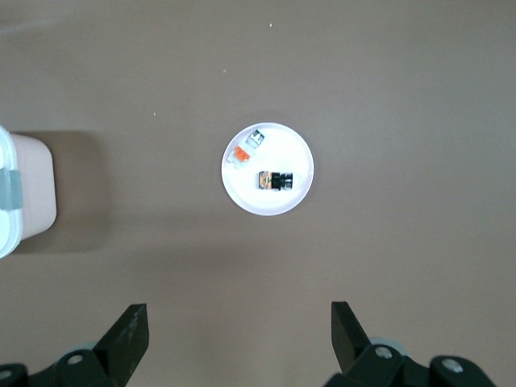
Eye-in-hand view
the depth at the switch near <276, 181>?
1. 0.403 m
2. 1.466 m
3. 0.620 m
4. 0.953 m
3
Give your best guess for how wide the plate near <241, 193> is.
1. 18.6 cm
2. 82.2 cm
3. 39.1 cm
1
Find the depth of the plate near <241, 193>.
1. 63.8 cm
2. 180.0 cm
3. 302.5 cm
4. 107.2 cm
1
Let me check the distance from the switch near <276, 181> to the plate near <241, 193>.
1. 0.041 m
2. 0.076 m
2
